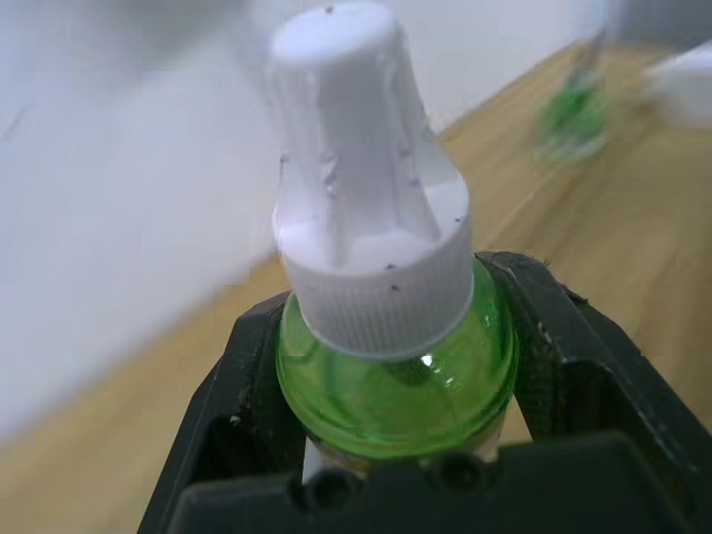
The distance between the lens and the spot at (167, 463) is 6 centimeters.
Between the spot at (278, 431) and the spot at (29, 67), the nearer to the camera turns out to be the spot at (278, 431).
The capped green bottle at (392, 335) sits 6 centimeters from the camera.
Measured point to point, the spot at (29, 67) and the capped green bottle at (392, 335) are 15 centimeters apart.
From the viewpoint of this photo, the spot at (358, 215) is 6 centimeters away.
